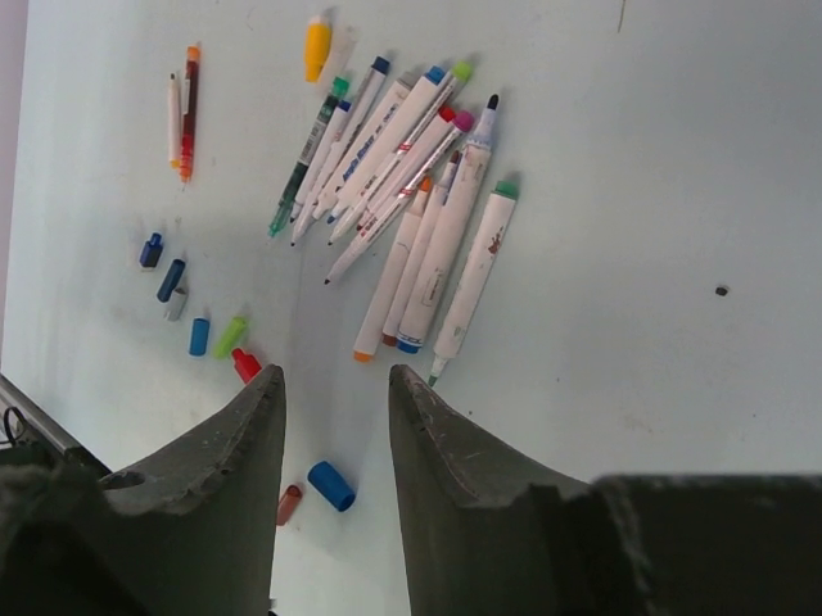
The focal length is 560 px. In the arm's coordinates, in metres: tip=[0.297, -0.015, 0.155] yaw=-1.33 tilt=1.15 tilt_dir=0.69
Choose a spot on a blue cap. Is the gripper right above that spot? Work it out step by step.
Blue cap: at (324, 478)
Where the gripper would land: (562, 364)
Offset right in the image ≈ -0.151 m
Offset up in the image ≈ -0.072 m
Image right, in the arm's axes = (cos(yaw), sin(yaw)) = (cos(-1.33), sin(-1.33)) = (0.238, -0.971)
Image up, in the arm's axes = (-sin(yaw), cos(yaw)) = (0.971, 0.238)
Move = offset right × image right + offset up × image up = -0.151 × (0.238, -0.971) + (-0.072) × (0.971, 0.238) = (-0.106, 0.129) m
Target = tip + move = (0.297, -0.015) + (-0.106, 0.129) = (0.191, 0.114) m
Length of the move = √((-0.106)² + 0.129²) = 0.167 m
Lined up (within 0.02 m)? 0.167 ≥ 0.02, so no
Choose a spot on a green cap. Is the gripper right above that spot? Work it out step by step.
Green cap: at (505, 189)
Where the gripper would land: (562, 364)
Offset right in the image ≈ -0.022 m
Offset up in the image ≈ 0.086 m
Image right, in the arm's axes = (cos(yaw), sin(yaw)) = (cos(-1.33), sin(-1.33)) = (0.238, -0.971)
Image up, in the arm's axes = (-sin(yaw), cos(yaw)) = (0.971, 0.238)
Move = offset right × image right + offset up × image up = -0.022 × (0.238, -0.971) + 0.086 × (0.971, 0.238) = (0.078, 0.042) m
Target = tip + move = (0.297, -0.015) + (0.078, 0.042) = (0.375, 0.027) m
Length of the move = √(0.078² + 0.042²) = 0.089 m
Lined up (within 0.02 m)? 0.089 ≥ 0.02, so no
